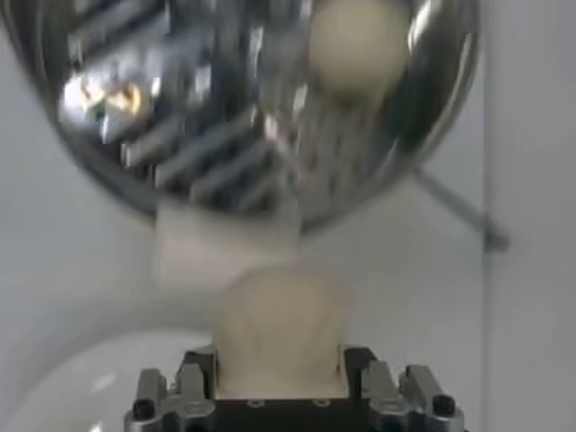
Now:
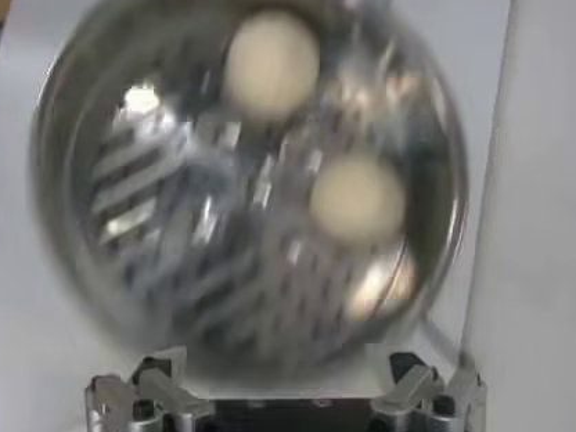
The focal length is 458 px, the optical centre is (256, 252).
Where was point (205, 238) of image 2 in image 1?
[201, 96]
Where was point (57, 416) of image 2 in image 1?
[72, 343]
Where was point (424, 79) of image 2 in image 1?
out of view
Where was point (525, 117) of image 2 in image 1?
out of view
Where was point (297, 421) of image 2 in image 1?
on the gripper
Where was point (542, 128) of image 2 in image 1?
out of view
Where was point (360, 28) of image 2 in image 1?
out of view
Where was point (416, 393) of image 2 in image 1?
on the gripper
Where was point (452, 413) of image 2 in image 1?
on the gripper
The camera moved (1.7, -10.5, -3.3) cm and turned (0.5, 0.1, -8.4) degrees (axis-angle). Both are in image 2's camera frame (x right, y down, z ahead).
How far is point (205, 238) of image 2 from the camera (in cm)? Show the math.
Same point in image 1: (201, 96)
Lens distortion: small
With the camera's turn undone = (201, 96) rotated by (-0.5, -0.1, 8.4) degrees = (223, 94)
Disparity in y = 94 - 238 = -144 px
Pixels from centre = 94 - 252 = -158 px
Depth = (focal length × move down - pixels from centre × move ahead) / disparity = (458 × (-10.5) - (-158) × (-3.3)) / (-144) = (-4809 - 521.4) / (-144) = -5330.4 / (-144) = 37.0 cm
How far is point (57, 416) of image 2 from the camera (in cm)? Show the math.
Same point in image 1: (72, 343)
Lens distortion: small
With the camera's turn undone = (72, 343) rotated by (-0.5, -0.1, 8.4) degrees = (59, 319)
Disparity in y = 319 - 416 = -97 px
Pixels from centre = 319 - 252 = 67 px
Depth = (focal length × move down - pixels from centre × move ahead) / disparity = (458 × (-10.5) - 67 × (-3.3)) / (-97) = (-4809 - (-221.1)) / (-97) = -4587.9 / (-97) = 47.3 cm
